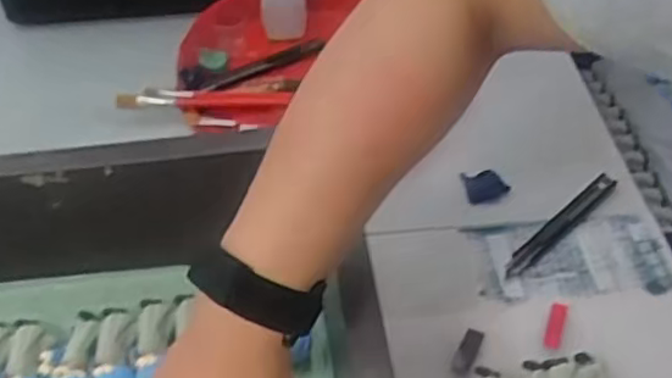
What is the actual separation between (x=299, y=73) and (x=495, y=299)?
0.932ft

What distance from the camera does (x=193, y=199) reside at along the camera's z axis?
0.506m

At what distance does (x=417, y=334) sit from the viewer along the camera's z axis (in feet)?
1.771

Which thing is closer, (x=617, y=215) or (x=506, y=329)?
(x=506, y=329)

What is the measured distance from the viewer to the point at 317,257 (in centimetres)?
34.6

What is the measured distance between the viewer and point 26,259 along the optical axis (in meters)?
0.528

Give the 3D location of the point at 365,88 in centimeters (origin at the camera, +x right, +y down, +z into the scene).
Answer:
(1.3, -4.4, 32.7)

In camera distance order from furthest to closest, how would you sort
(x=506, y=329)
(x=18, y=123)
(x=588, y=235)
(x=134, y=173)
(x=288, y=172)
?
(x=18, y=123), (x=588, y=235), (x=506, y=329), (x=134, y=173), (x=288, y=172)

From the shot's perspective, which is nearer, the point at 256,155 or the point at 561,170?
the point at 256,155

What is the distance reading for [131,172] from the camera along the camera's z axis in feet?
1.571

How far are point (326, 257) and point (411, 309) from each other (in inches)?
8.37

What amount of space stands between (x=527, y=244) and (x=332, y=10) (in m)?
0.325

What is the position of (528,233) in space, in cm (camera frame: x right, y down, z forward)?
(15.0, 3.5, 59.2)

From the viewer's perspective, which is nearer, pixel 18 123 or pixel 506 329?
pixel 506 329

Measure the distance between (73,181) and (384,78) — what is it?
24.5 cm

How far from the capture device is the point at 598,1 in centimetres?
27.9

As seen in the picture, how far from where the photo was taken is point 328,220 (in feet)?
1.118

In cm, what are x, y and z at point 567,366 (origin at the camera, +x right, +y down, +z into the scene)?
(14.2, 10.9, 46.8)

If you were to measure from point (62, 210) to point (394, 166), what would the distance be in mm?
255

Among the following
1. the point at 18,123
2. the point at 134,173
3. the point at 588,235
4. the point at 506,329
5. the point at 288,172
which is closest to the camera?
the point at 288,172

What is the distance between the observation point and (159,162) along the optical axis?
479mm

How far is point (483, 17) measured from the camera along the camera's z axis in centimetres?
32.9

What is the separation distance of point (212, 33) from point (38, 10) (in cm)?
21.7
